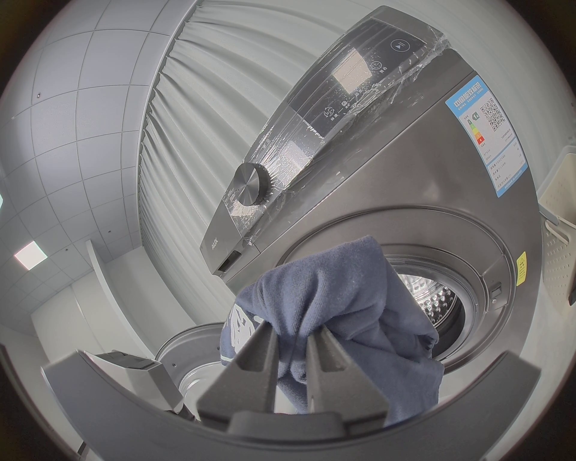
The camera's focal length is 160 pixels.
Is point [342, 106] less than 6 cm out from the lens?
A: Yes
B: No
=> B: No
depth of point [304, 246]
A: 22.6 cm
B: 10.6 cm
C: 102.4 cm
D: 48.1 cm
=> A: 22.6 cm
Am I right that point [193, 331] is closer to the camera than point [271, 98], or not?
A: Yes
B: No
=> A: Yes
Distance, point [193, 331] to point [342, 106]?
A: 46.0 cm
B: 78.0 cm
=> A: 46.0 cm
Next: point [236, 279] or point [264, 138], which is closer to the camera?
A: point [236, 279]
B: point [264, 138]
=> B: point [264, 138]
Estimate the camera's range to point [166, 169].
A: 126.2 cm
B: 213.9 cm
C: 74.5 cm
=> A: 126.2 cm
